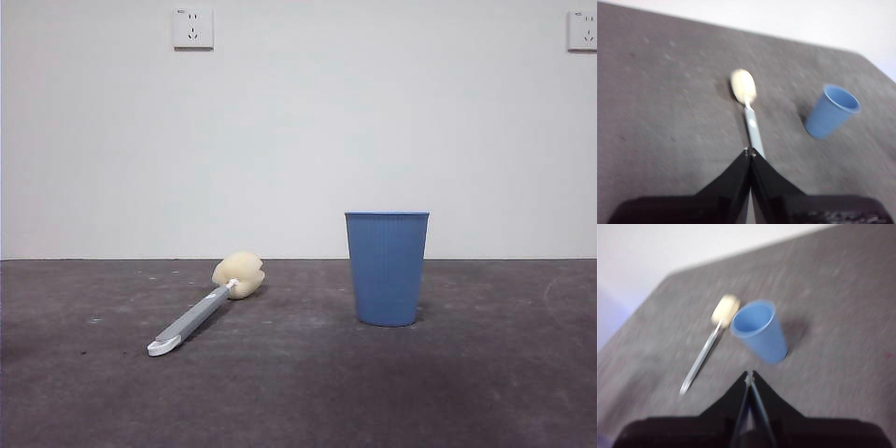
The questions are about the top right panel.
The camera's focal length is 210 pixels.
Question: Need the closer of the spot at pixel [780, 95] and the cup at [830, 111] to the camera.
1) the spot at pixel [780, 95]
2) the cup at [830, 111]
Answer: 2)

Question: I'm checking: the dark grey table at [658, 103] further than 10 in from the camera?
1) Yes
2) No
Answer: 1)

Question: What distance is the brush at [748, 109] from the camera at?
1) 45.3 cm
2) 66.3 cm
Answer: 1)

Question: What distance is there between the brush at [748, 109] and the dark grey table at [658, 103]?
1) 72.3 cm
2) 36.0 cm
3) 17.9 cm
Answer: 3)

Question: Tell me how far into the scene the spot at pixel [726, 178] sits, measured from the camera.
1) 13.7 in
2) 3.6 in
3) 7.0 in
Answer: 2)

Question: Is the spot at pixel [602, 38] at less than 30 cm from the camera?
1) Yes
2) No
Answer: 2)

